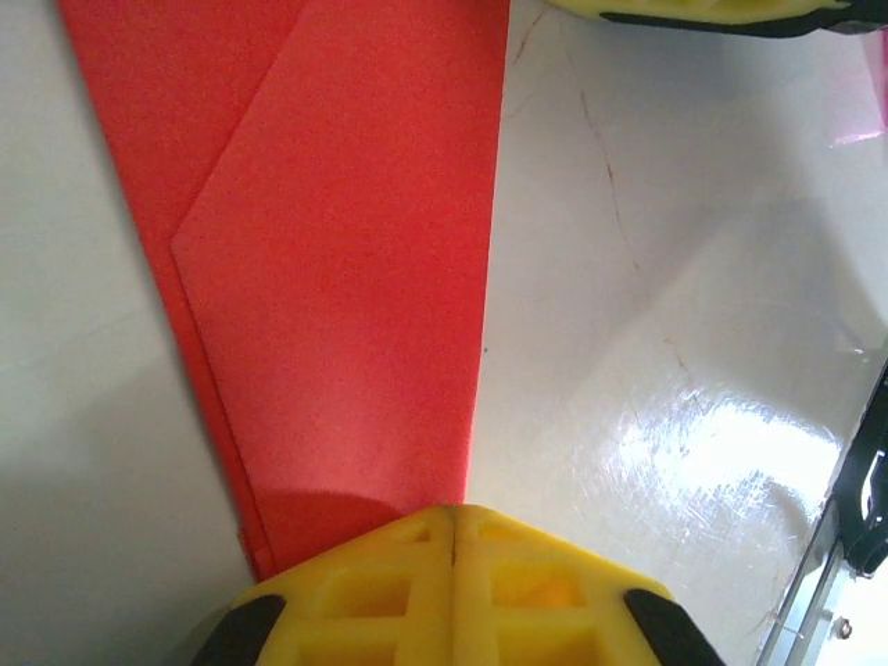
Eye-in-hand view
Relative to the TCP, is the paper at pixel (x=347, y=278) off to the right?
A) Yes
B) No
B) No
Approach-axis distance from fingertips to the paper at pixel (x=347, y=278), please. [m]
0.006 m.
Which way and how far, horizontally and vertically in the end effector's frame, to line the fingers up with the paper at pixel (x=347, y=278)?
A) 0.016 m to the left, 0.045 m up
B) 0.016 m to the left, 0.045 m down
A) 0.016 m to the left, 0.045 m up
